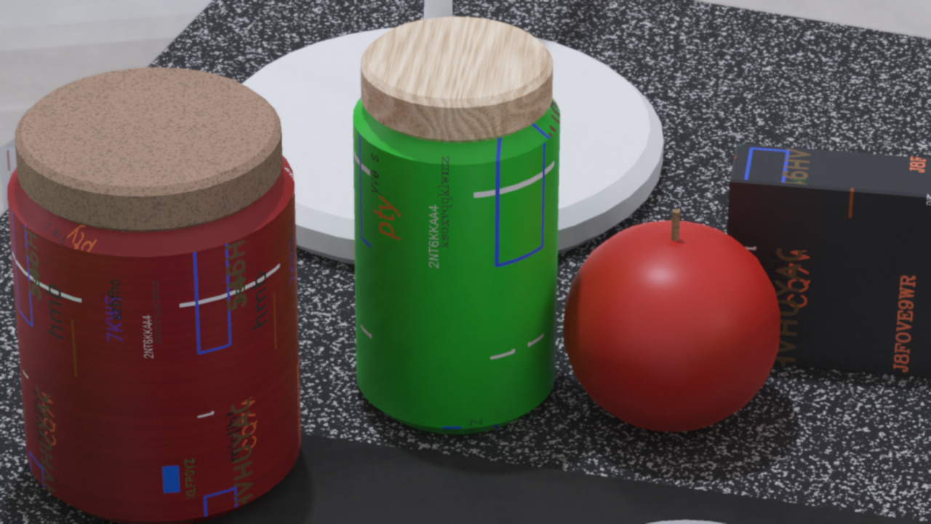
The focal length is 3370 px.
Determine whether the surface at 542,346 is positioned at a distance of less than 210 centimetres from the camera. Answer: Yes
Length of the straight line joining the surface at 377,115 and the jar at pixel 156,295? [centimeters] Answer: 9.6 centimetres
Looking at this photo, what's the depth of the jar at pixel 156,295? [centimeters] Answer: 97.2 centimetres
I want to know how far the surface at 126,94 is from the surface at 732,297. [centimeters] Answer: 19.6 centimetres
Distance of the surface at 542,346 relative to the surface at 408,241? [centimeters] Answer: 6.3 centimetres
